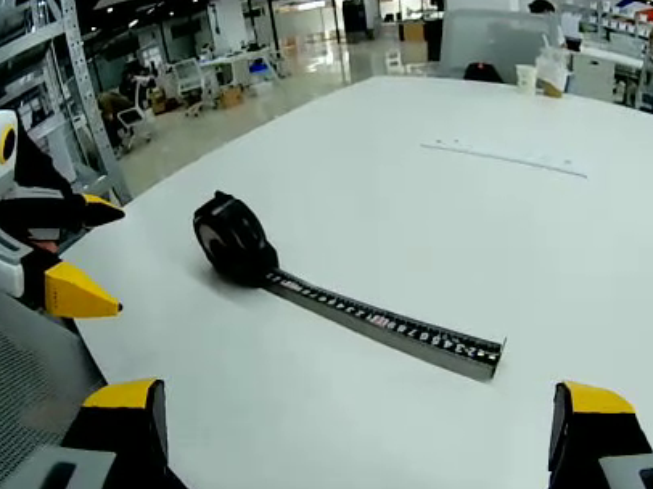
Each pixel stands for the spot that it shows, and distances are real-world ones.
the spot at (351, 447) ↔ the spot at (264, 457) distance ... 6.0 cm.
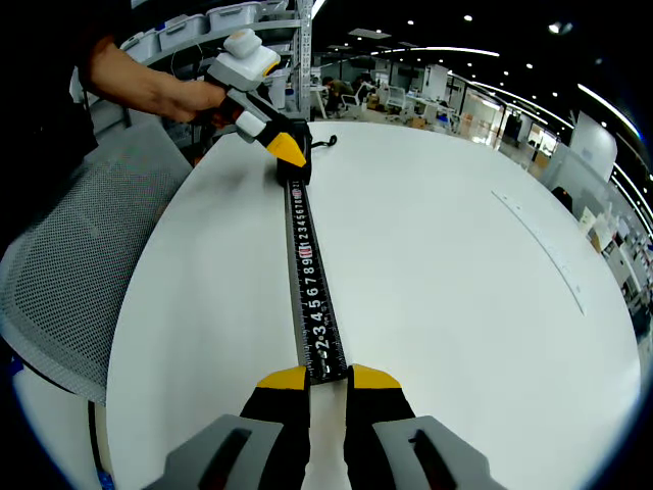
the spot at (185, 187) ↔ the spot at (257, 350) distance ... 31.0 cm.
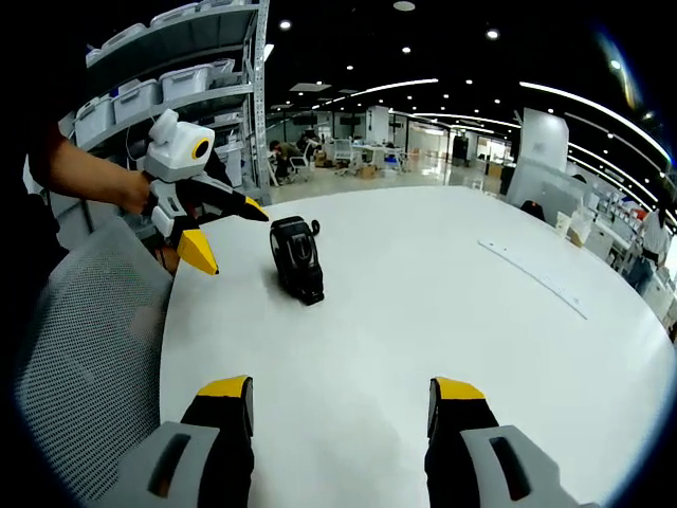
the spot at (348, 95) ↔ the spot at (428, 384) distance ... 640.6 cm.
